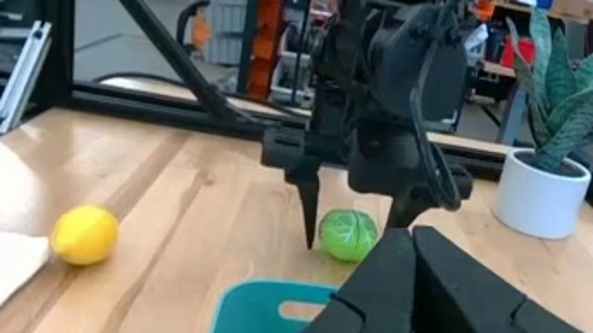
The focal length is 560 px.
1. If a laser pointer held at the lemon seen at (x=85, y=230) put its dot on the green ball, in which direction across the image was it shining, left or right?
right
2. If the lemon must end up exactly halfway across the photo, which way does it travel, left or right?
right
